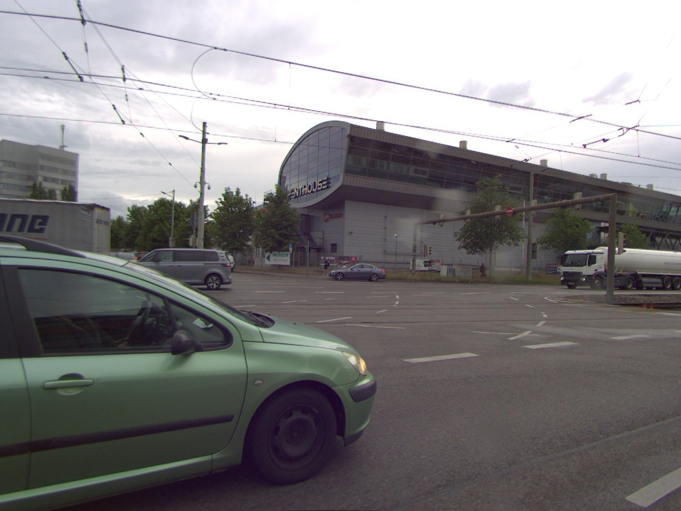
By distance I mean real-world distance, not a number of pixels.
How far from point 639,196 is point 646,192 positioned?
1742mm

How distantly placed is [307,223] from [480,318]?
49.1 meters

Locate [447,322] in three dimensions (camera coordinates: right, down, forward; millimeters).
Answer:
(2870, 1728, 11284)

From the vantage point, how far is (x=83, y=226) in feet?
69.1

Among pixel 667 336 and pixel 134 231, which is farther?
pixel 134 231

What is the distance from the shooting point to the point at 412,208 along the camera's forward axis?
5779 cm

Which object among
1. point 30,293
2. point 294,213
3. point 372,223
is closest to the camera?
point 30,293

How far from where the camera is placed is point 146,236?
62.9 m

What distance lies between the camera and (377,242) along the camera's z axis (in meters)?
54.8

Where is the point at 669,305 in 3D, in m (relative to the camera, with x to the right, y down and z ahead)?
(15.53, 2.24, 20.06)

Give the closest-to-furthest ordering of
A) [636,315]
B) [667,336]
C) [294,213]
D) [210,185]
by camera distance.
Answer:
1. [667,336]
2. [636,315]
3. [210,185]
4. [294,213]

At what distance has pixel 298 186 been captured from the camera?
5770 centimetres

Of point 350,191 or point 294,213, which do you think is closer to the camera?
point 294,213

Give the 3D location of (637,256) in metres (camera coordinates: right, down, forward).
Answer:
(25.04, 0.03, 35.73)

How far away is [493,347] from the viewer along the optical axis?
787 cm

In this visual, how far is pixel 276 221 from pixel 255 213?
8.26m

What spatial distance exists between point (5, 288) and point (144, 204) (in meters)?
75.4

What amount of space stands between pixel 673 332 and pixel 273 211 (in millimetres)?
38363

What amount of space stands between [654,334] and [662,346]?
76.7 inches

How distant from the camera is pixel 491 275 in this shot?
144 feet

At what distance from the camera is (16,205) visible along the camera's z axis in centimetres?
2034

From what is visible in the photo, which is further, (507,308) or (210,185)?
(210,185)

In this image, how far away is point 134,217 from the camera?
6672 centimetres
